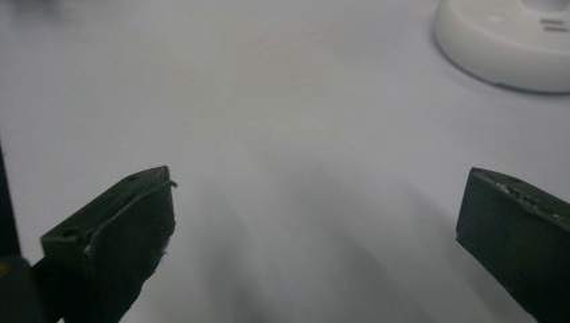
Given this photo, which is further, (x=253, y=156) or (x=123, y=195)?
(x=253, y=156)

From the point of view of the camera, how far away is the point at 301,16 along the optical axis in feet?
0.825

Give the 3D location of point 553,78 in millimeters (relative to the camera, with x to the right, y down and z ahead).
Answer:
(152, -47, 164)

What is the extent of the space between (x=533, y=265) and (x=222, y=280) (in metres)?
0.103

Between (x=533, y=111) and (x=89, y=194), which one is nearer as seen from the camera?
(x=89, y=194)

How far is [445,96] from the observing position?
0.183 metres

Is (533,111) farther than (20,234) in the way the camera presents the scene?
Yes

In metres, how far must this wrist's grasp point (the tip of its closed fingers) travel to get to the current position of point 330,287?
0.046

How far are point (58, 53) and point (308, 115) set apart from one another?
0.213 meters

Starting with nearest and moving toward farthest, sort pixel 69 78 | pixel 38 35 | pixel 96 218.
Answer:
pixel 96 218 → pixel 69 78 → pixel 38 35

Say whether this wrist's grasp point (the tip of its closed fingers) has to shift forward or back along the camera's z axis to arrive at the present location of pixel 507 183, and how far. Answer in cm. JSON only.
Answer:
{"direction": "back", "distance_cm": 3.8}

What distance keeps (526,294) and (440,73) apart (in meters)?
0.166

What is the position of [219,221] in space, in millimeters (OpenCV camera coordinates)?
(-31, 28, 138)

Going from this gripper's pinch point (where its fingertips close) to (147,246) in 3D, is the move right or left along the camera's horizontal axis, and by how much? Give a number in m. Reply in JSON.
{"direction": "left", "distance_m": 0.044}

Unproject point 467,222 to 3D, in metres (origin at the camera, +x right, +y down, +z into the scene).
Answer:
(0.053, 0.018, 0.084)

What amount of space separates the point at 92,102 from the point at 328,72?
162mm

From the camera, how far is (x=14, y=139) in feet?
0.581

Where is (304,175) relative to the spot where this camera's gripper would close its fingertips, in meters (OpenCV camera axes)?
(0.001, 0.001, 0.039)

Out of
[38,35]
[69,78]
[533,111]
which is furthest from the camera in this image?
[38,35]

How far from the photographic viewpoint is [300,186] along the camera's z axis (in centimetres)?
14.8

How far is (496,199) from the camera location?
74mm

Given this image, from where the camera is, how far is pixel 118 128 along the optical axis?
0.179 m

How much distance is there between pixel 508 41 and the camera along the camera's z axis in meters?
0.169

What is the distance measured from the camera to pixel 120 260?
64mm

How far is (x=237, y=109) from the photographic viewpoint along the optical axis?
0.184 metres

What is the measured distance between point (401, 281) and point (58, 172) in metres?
0.182

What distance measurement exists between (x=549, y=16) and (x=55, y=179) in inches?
11.94
